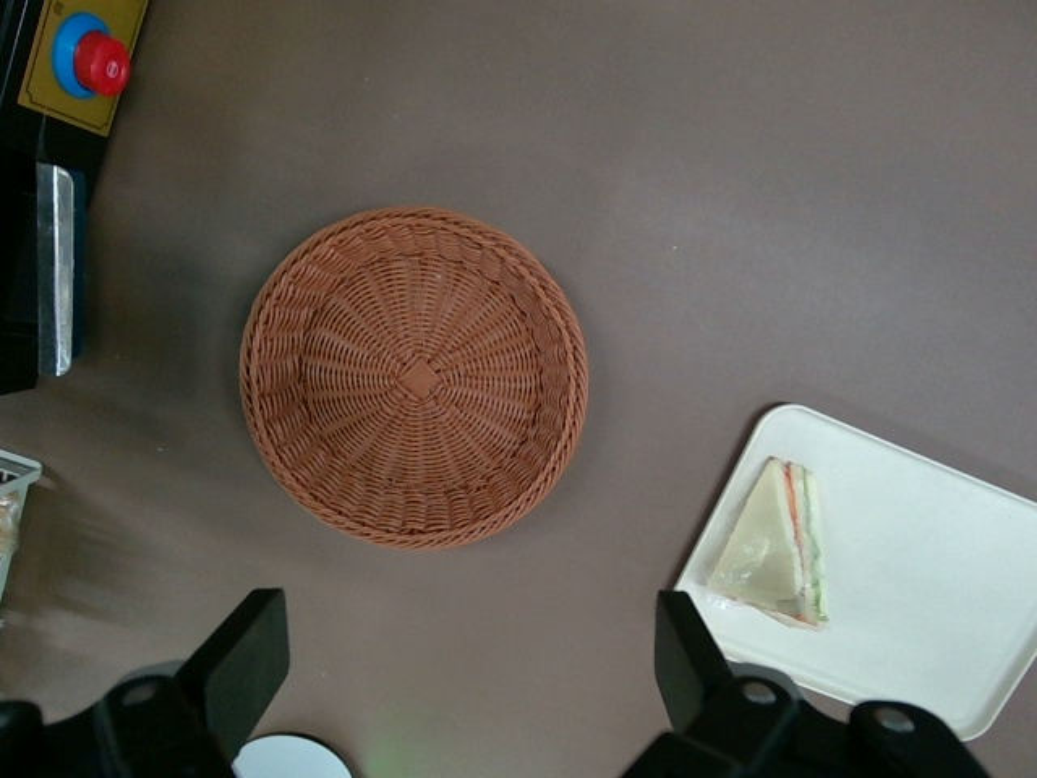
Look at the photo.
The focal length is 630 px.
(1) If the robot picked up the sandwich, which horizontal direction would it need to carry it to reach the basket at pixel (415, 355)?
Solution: left
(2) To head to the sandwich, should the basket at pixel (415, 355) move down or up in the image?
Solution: down
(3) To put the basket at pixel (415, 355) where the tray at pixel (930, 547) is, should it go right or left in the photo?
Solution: right
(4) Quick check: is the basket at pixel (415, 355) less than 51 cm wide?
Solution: yes
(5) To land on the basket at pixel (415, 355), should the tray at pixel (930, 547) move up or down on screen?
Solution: up
